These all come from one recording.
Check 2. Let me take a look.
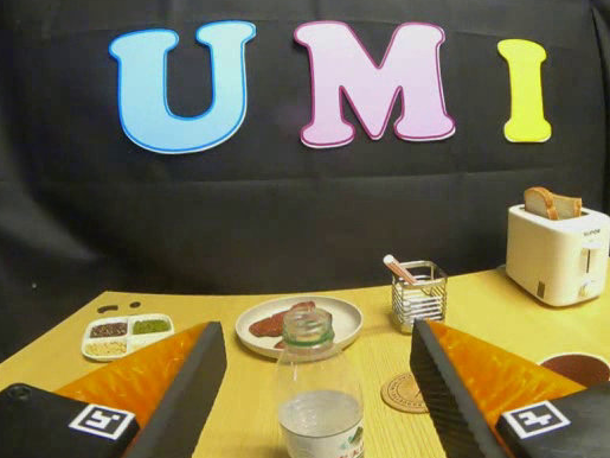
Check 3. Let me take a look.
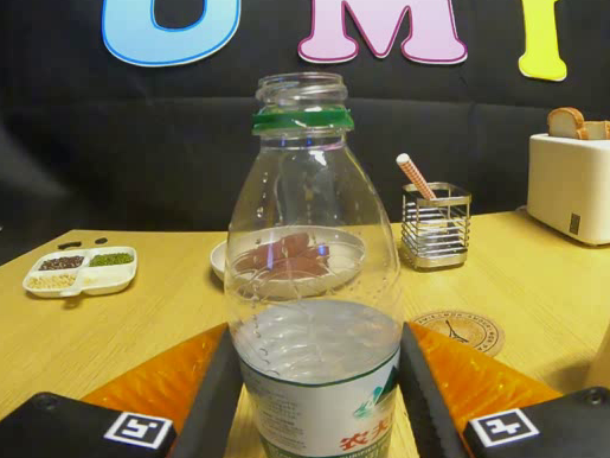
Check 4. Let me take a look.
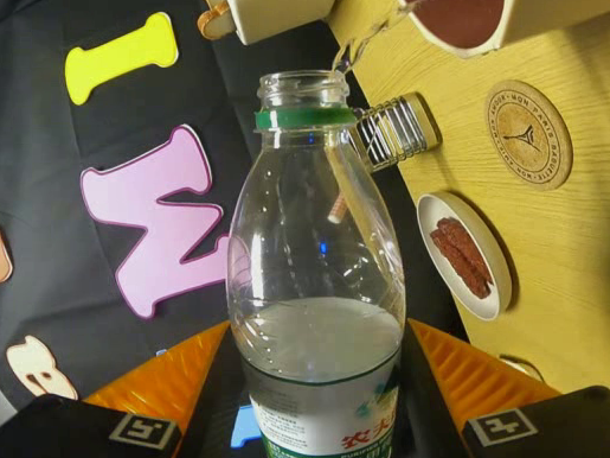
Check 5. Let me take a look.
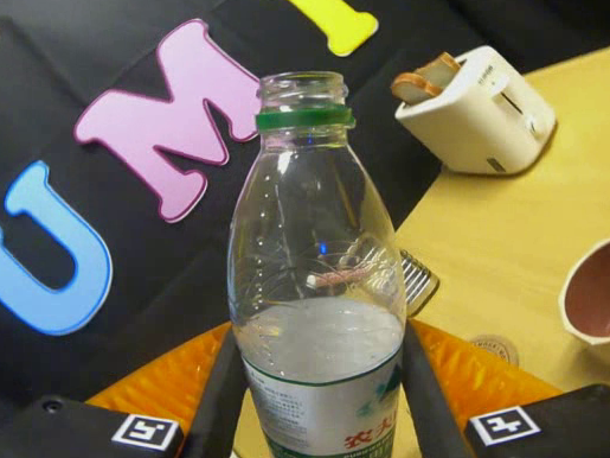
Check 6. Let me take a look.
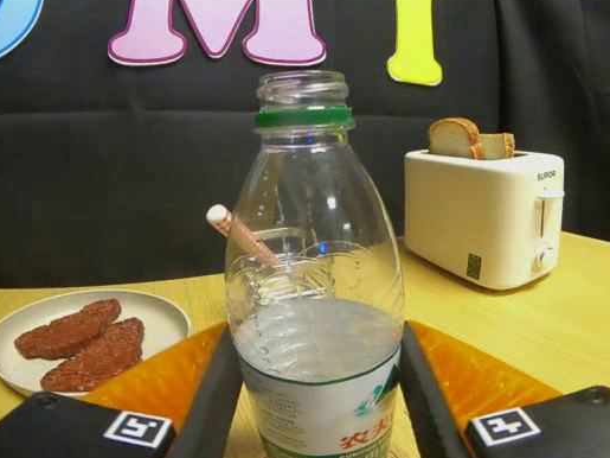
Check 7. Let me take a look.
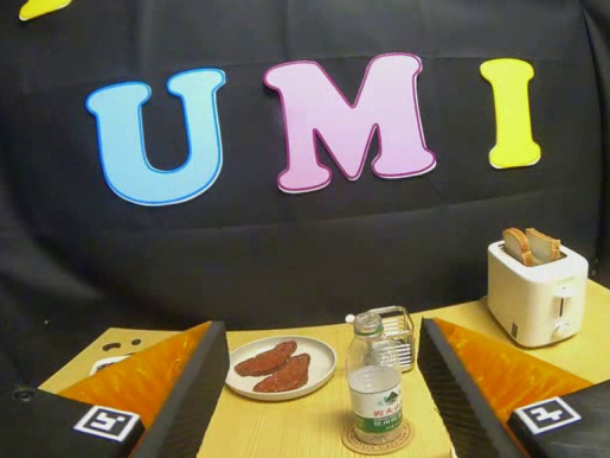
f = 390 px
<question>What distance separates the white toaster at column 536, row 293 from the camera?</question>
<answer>521 mm</answer>
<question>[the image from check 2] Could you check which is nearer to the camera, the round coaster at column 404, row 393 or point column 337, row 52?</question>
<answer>the round coaster at column 404, row 393</answer>
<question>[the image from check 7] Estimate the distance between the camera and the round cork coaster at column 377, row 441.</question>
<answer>407 mm</answer>
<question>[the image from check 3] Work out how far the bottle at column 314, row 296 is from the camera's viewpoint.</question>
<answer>109 mm</answer>
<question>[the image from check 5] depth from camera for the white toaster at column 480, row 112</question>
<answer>441 mm</answer>
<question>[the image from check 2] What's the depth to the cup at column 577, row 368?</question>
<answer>279 mm</answer>
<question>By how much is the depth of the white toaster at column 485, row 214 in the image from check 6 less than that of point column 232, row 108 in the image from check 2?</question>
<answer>337 mm</answer>
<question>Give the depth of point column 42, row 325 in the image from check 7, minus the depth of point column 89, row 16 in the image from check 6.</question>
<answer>434 mm</answer>
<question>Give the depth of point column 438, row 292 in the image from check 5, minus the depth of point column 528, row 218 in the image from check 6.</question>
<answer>104 mm</answer>
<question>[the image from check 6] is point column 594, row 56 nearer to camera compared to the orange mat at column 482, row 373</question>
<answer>no</answer>
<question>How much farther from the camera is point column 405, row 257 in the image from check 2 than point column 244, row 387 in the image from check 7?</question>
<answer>249 mm</answer>
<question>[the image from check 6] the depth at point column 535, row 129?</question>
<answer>837 mm</answer>
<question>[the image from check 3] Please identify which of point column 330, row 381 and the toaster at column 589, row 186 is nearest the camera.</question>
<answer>point column 330, row 381</answer>
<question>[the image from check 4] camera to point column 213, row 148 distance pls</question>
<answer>694 mm</answer>
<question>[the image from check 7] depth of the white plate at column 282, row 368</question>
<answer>621 mm</answer>
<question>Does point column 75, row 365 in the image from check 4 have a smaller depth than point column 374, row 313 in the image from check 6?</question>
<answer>no</answer>
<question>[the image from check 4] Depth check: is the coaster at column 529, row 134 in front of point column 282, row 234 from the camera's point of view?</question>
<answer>no</answer>
